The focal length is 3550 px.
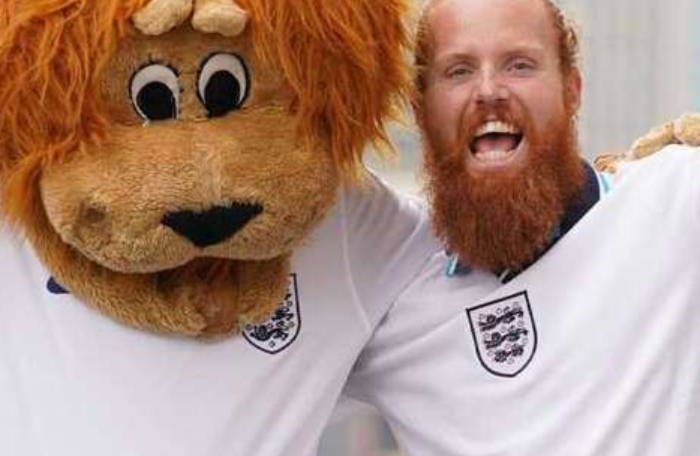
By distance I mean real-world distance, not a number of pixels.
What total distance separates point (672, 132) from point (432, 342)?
2.19 ft

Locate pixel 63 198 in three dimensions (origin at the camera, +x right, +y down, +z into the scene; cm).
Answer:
(-49, -5, 607)

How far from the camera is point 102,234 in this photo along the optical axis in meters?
6.10

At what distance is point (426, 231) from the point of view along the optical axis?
7.08 meters

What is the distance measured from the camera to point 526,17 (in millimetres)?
6794

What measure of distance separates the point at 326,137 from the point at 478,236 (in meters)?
0.44

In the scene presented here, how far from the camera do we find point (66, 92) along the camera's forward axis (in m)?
6.06

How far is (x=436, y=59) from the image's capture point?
6.74 metres

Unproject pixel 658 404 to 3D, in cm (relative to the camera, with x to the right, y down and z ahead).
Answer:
(56, 32, 642)

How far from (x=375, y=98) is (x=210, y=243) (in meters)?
0.53

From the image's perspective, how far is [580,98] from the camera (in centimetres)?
704

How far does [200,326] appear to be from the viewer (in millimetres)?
6479

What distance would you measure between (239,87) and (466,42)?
2.12ft

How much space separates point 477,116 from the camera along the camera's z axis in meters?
6.62

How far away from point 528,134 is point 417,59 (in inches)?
10.7

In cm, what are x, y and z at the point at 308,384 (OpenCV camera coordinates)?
(-8, 30, 674)

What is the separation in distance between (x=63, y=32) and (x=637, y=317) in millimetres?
1226

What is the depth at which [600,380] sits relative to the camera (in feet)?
21.3
